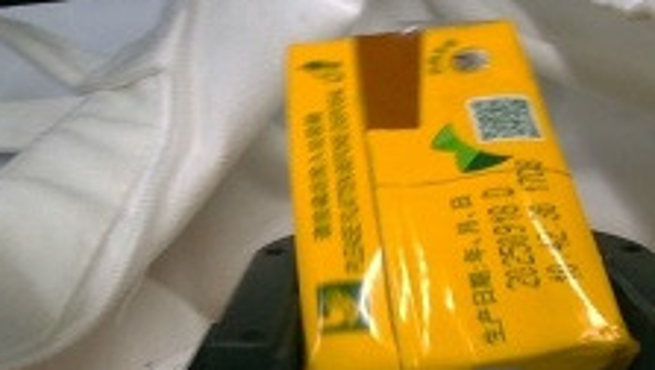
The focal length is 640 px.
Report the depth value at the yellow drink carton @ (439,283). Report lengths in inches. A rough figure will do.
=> 3 in
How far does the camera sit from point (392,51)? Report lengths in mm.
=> 91 mm
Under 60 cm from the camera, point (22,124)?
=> yes
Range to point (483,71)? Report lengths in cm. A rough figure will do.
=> 9 cm
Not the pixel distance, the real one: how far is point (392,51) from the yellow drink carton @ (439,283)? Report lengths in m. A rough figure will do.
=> 0.04 m
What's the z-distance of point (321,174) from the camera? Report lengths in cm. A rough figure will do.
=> 8 cm
